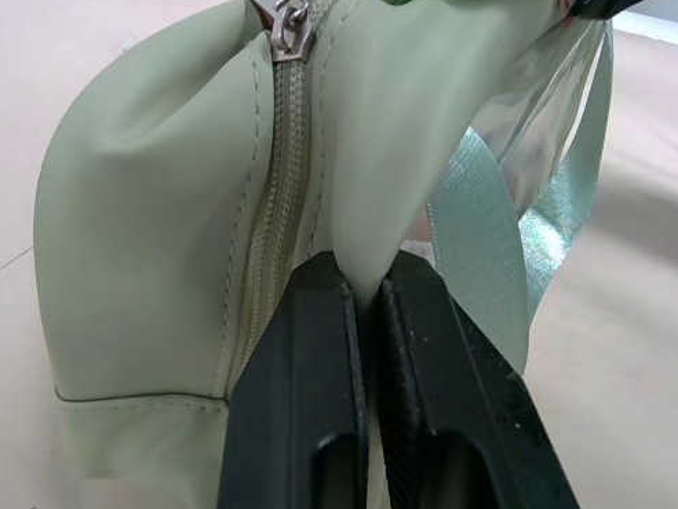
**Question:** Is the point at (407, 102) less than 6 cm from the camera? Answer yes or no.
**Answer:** No.

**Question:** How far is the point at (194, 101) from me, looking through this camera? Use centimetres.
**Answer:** 9.5 cm.

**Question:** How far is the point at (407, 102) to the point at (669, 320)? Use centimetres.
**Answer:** 25.8 cm.

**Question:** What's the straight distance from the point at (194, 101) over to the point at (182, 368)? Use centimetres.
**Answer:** 5.7 cm.

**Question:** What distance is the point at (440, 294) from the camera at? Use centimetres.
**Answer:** 7.6 cm.

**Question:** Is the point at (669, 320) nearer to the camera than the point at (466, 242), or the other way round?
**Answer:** The point at (466, 242).

